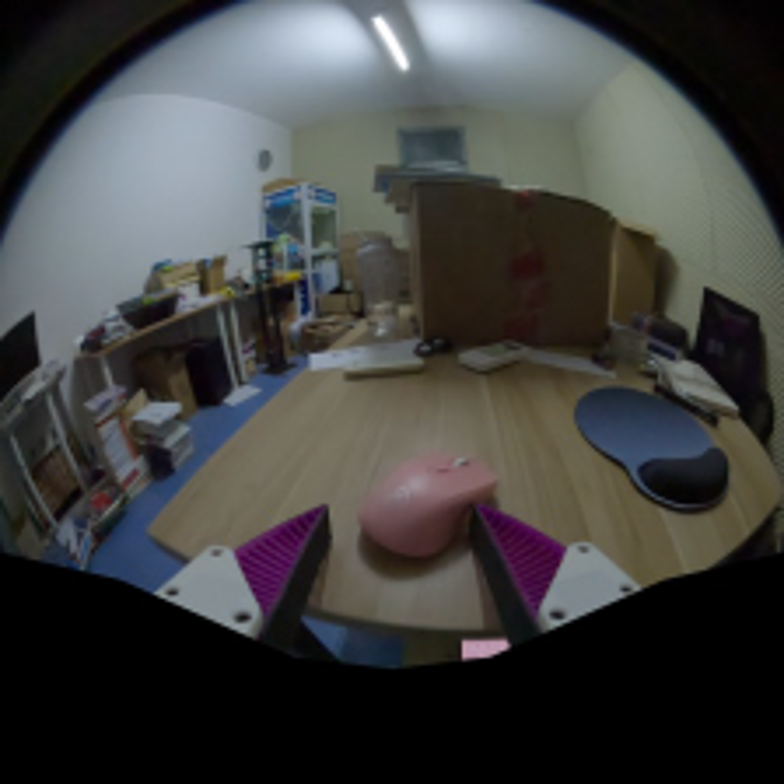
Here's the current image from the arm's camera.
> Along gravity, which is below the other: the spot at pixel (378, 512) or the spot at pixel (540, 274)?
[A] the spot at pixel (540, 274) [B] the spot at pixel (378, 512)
B
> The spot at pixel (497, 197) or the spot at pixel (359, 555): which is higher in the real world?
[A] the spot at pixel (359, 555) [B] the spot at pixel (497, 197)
B
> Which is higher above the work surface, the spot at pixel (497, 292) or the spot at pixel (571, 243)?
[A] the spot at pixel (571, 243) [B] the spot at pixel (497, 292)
A
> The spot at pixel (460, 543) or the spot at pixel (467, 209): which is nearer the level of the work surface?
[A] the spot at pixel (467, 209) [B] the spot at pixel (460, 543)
B
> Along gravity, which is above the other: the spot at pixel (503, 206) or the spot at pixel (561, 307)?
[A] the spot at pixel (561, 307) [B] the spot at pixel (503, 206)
B
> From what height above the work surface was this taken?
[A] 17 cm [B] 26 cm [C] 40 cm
A
